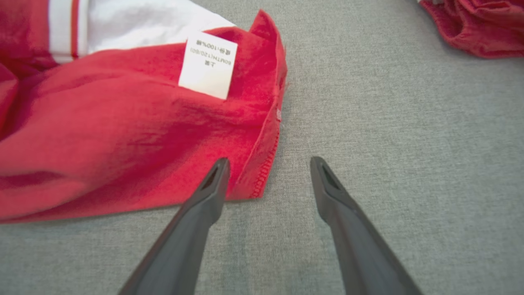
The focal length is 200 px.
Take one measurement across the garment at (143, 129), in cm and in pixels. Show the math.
Physical size ≈ 12.1 cm
Edges: (143, 26), (143, 208)
Apparent size = 208 - 26 = 182 px
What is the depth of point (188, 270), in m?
0.06
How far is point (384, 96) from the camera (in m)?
0.15
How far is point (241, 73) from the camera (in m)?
0.12
